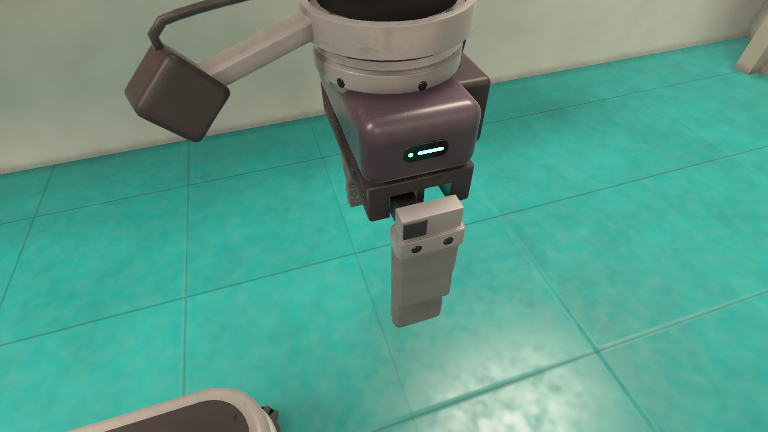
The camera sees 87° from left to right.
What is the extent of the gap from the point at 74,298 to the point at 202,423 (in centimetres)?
74.7

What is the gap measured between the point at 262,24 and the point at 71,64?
2.128 feet

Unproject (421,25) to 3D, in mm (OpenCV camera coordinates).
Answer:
(13, -64, 135)

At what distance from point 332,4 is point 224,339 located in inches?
42.27

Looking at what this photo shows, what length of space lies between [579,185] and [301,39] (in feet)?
4.889

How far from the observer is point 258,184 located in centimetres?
147.4

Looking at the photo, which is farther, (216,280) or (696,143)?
(696,143)

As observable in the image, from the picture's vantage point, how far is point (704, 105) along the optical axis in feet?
5.886

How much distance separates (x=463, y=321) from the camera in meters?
1.082

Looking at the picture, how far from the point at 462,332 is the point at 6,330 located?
1222mm

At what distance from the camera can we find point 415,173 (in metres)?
0.165

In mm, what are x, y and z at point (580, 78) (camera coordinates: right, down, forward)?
(965, -675, 1977)

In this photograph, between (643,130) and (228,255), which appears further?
(643,130)

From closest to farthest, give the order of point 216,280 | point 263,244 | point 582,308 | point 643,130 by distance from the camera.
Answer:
1. point 582,308
2. point 216,280
3. point 263,244
4. point 643,130

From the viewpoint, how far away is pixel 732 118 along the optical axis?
1.721 meters

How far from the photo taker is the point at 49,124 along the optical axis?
1.467 m

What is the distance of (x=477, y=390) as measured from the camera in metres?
0.957

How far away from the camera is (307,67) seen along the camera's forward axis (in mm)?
1618

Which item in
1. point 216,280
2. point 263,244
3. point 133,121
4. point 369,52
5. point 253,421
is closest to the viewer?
point 369,52

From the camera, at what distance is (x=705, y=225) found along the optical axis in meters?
1.305

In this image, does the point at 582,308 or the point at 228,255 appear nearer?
the point at 582,308

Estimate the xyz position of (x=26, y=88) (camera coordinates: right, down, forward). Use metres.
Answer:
(-1.213, -0.433, 1.366)

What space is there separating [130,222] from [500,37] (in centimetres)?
165.6
